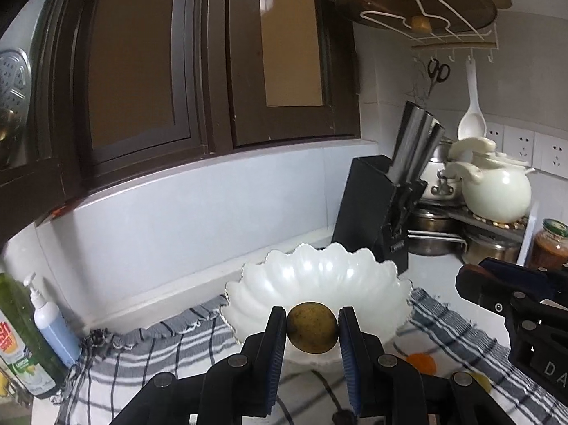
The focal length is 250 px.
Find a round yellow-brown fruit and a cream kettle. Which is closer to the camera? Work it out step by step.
Round yellow-brown fruit: at (312, 328), depth ≈ 11.7 cm
Cream kettle: at (497, 189), depth ≈ 35.8 cm
Comparison: 11.7 < 35.8
Closer to the camera: round yellow-brown fruit
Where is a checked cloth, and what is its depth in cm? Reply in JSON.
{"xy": [151, 360], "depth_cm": 31.7}
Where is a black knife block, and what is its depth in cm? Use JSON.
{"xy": [376, 217], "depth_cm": 42.8}
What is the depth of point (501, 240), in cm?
40.4
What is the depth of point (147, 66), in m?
0.341
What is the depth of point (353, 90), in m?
0.573
